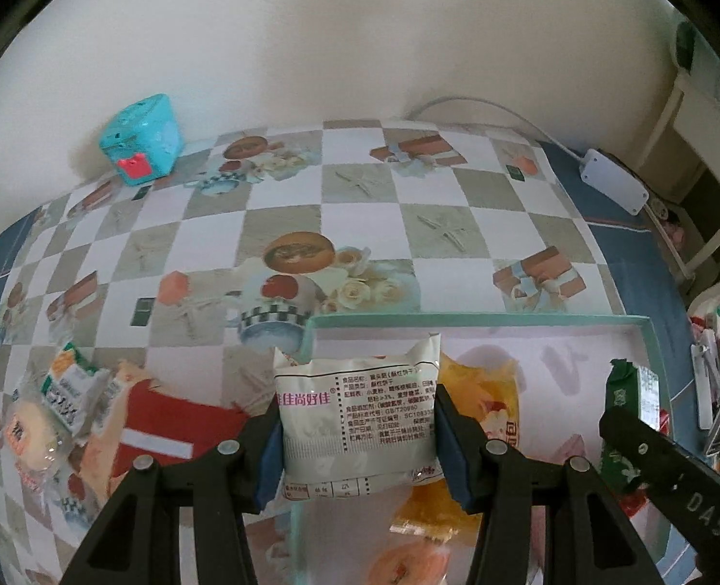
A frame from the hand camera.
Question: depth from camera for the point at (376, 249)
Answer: Maybe 22.2 centimetres.

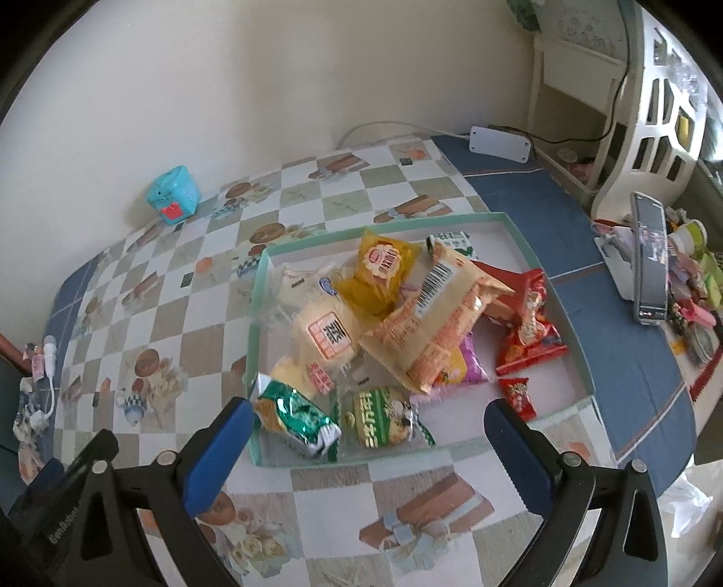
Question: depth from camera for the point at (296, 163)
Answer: Maybe 44.9 centimetres.

